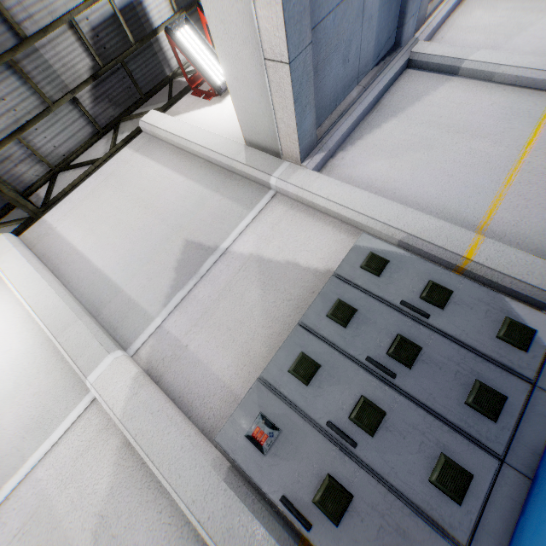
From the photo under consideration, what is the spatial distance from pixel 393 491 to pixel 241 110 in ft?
17.4

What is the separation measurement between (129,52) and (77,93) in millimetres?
1577

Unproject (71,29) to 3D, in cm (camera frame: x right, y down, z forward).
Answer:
(-406, -490, 550)

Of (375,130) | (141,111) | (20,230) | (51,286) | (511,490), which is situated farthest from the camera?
(141,111)

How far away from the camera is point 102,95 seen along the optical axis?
643 cm

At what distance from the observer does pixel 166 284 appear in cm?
428

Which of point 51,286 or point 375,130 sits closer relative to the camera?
point 51,286

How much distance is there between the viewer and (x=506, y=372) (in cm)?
241

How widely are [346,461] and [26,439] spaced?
4088mm

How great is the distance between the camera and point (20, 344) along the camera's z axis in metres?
4.28

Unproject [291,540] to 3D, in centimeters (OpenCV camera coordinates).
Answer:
(17, 246, 252)

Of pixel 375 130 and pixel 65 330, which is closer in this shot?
pixel 65 330

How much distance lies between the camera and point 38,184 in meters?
6.14

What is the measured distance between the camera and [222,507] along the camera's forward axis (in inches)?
105

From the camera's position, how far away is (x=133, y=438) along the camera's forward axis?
3.11m

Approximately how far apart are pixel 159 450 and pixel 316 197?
153 inches

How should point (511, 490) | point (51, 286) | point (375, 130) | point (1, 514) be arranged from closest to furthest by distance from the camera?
point (511, 490), point (1, 514), point (51, 286), point (375, 130)

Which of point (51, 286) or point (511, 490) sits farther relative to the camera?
point (51, 286)

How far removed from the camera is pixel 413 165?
4441 mm

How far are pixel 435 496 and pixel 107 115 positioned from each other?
8.98 m

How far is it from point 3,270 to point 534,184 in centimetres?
857

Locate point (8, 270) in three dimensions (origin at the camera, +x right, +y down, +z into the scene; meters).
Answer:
(-4.59, -0.04, 4.75)

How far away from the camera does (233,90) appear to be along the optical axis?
4328 mm
